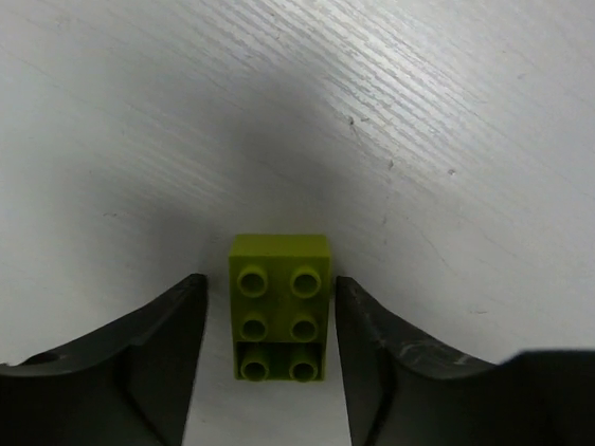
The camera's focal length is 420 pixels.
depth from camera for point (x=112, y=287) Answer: Depth: 15.0 cm.
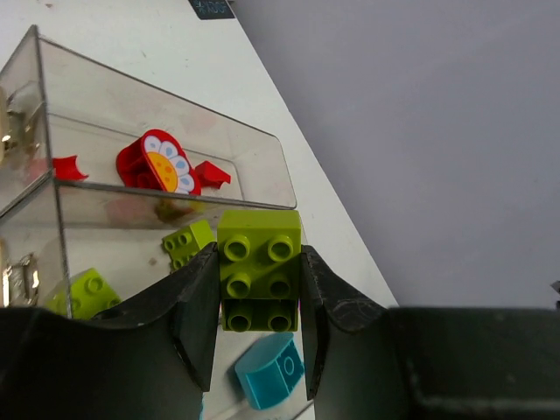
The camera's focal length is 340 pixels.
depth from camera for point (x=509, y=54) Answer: Depth: 48.8 cm.
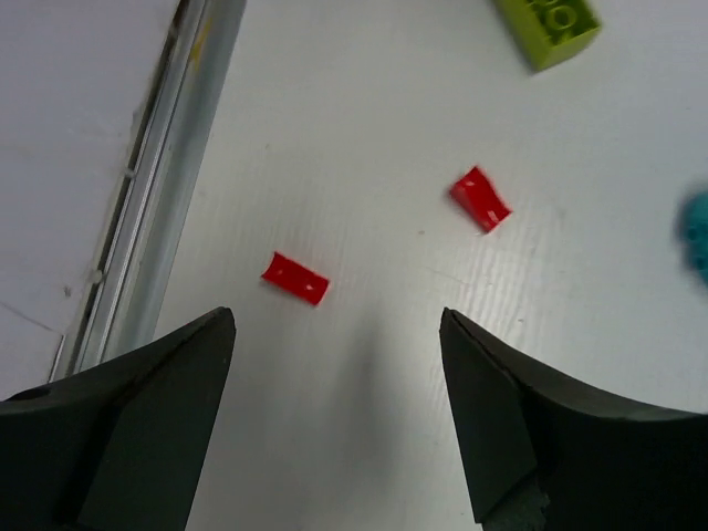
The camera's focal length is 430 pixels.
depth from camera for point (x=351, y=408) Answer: Depth: 23.2 cm.
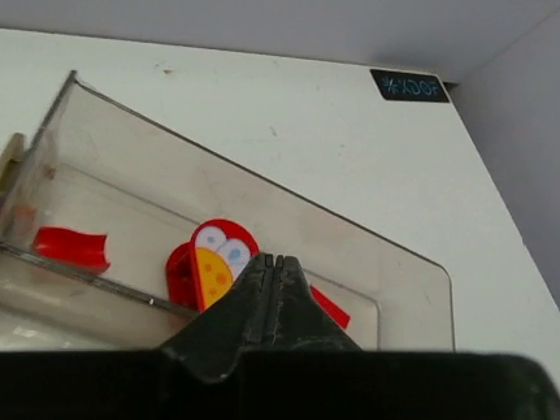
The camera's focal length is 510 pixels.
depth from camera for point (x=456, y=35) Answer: Depth: 47.2 cm.
